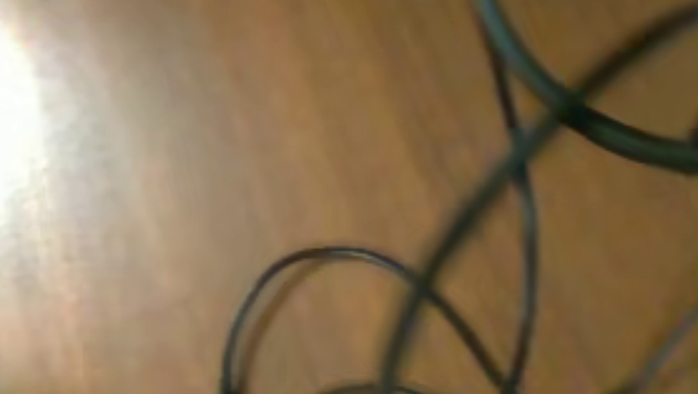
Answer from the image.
<question>How far from the camera would you say pixel (227, 209) is, in centimeters?</question>
<answer>52.4cm</answer>
<question>What depth would a depth sensor at the camera report for pixel (603, 282), in centimeters?</question>
<answer>47.2cm</answer>
<question>What's the depth of pixel (104, 114) in this frame, in centimeters?</question>
<answer>56.0cm</answer>
<question>Pixel (1, 101) and pixel (488, 176): which is further from the camera?</question>
<answer>pixel (1, 101)</answer>
<question>Distance of pixel (671, 292) from the lens, in centimeters?</question>
<answer>46.4cm</answer>
